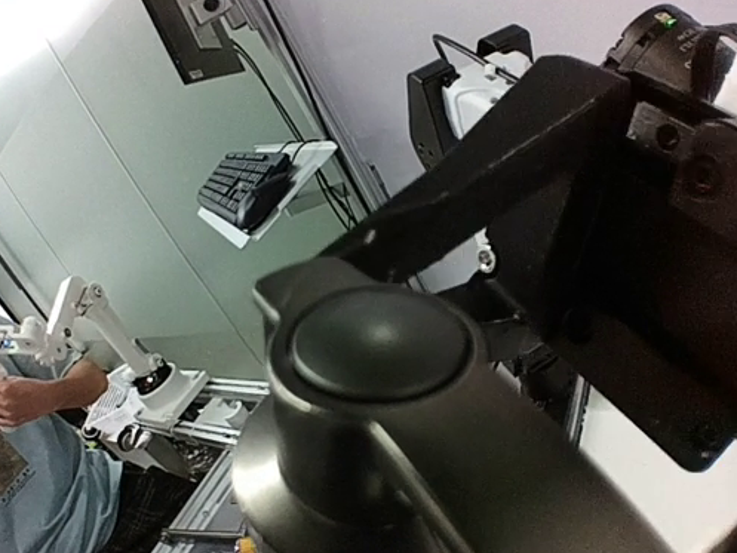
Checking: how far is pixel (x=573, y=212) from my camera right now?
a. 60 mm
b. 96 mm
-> b
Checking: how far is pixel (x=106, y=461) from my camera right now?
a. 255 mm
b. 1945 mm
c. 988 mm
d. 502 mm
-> c
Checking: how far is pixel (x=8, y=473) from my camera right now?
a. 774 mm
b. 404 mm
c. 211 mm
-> a
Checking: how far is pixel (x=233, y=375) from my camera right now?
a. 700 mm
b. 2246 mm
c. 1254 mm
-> b
